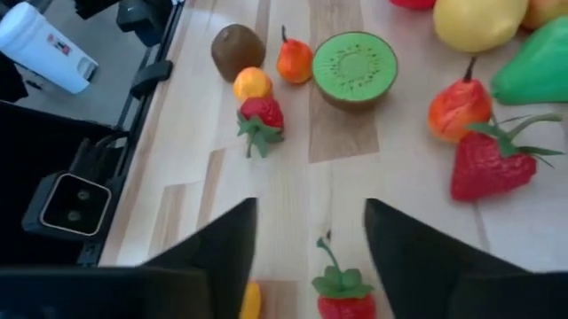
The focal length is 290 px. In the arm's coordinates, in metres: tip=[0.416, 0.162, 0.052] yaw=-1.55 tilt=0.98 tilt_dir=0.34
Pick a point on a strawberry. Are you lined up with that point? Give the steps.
Strawberry: at (343, 291)
Spot straight below the gripper: (353, 247)
Offset right in the picture ≈ -0.002 m
Offset up in the picture ≈ -0.024 m
Picture right, in the arm's axes = (cos(yaw), sin(yaw)) = (cos(-1.55), sin(-1.55)) = (0.021, -1.000)
Picture up, in the arm's axes = (-sin(yaw), cos(yaw)) = (1.000, 0.021)
Move = offset right · picture right + offset up · picture up = -0.002 · (0.021, -1.000) + (-0.024) · (1.000, 0.021) = (-0.024, 0.001) m
Target = tip + move = (0.416, 0.162) + (-0.024, 0.001) = (0.392, 0.163) m
Length of the move = √((-0.024)² + 0.001²) = 0.024 m
Lined up (within 0.02 m)? 0.024 ≥ 0.02, so no
